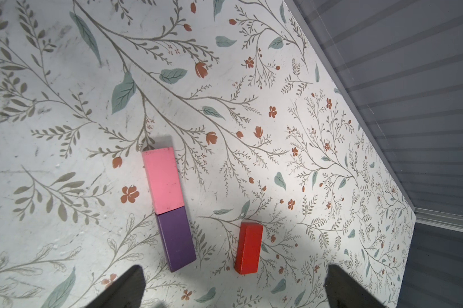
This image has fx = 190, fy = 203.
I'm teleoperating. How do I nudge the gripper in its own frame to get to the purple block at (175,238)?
Using the gripper's own axes, the move from the fingertips to the purple block at (175,238) is 6 cm left, 6 cm down and 8 cm forward.

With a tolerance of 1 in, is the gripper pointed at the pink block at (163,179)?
No.

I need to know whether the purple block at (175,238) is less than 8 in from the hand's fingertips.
Yes.

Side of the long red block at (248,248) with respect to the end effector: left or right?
To bring the tool in line with the long red block at (248,248), nudge it right.

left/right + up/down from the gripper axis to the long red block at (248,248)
To line the gripper up with the long red block at (248,248) in its own frame, it should move 2 cm right and 11 cm down.

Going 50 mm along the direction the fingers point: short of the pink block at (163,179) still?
Yes.

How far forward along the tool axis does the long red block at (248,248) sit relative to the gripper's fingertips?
Measured along the approach axis, the fingertips are short of the long red block at (248,248) by 11 cm.

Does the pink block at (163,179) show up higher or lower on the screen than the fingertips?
The pink block at (163,179) is higher in the image.

